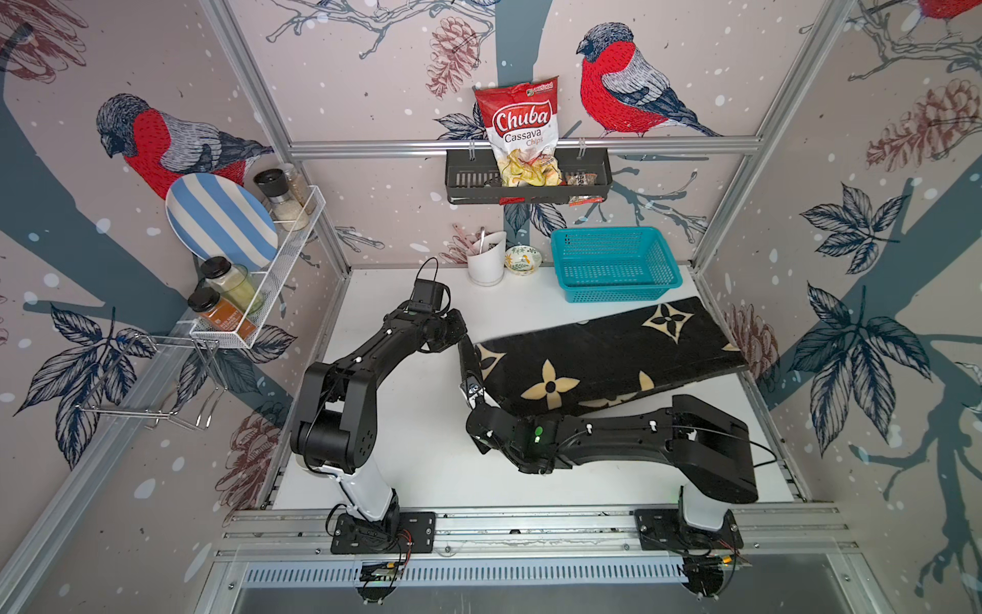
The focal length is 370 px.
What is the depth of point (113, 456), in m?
0.510
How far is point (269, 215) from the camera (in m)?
0.830
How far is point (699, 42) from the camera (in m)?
0.805
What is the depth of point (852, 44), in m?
0.723
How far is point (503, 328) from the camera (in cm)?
104.6
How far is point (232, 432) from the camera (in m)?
0.786
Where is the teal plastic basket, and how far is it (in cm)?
(607, 263), 124.3 cm
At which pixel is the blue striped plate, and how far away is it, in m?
(211, 216), 0.715 m
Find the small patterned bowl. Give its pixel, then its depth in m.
(520, 260), 1.235 m
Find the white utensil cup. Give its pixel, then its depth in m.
(486, 259), 1.094 m
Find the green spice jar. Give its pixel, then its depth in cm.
(233, 282), 65.7 cm
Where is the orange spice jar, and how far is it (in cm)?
(215, 311), 61.3 cm
